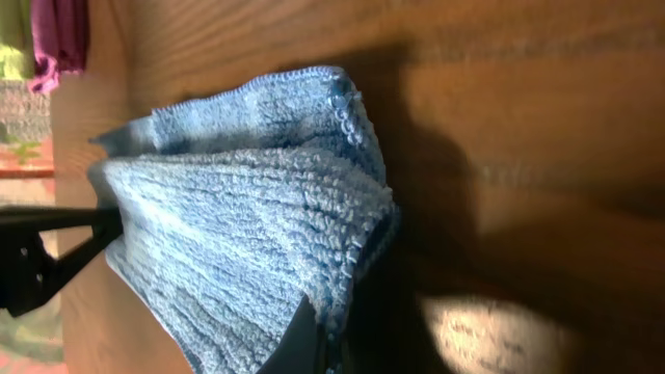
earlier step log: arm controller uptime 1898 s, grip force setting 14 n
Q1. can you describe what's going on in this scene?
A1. a light blue cloth is bunched and folded over on a brown wooden surface, with dark gripper parts reaching in at the left and bottom edges. some purple and yellow-green fabric-like items sit in the top left corner, and there's a patterned area along the left edge.

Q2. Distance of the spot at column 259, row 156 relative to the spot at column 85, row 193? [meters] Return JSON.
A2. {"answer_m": 0.436}

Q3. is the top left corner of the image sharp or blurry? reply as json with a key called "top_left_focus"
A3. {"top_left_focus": "blurry"}

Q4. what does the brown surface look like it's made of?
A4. it looks like wood with a visible grain.

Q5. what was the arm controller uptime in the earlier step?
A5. it was 1898 s.

